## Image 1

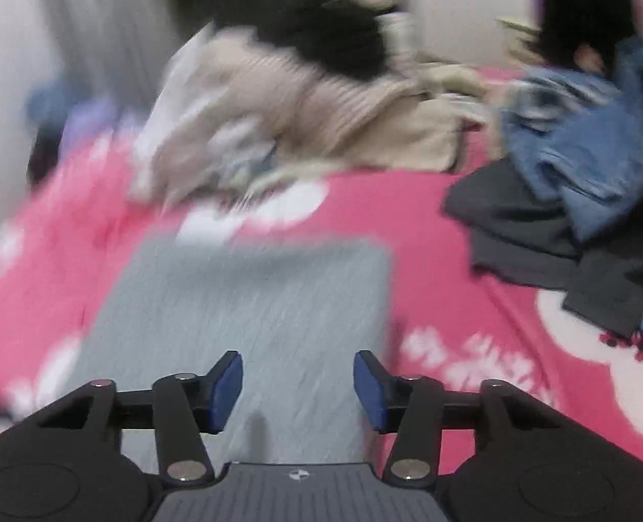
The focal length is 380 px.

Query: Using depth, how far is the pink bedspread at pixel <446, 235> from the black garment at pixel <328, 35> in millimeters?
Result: 312
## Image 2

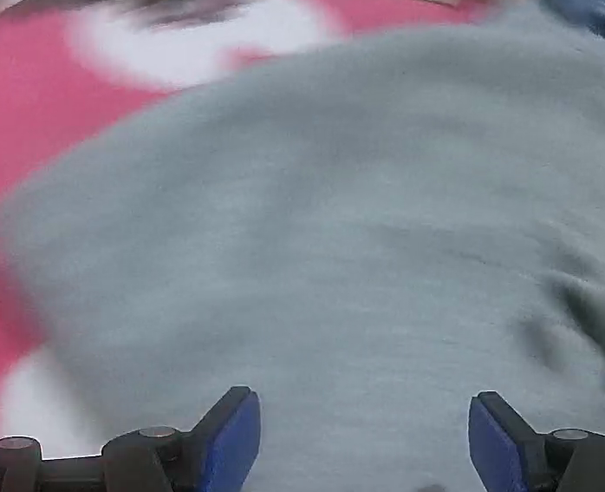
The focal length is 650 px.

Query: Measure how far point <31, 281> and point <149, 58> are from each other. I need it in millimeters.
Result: 192
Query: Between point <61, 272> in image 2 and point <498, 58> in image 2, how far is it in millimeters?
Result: 281
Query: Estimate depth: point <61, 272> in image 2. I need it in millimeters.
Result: 207
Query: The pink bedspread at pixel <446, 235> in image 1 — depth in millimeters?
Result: 349
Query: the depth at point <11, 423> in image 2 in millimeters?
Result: 201
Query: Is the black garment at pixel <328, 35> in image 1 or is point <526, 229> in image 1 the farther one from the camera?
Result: black garment at pixel <328, 35> in image 1
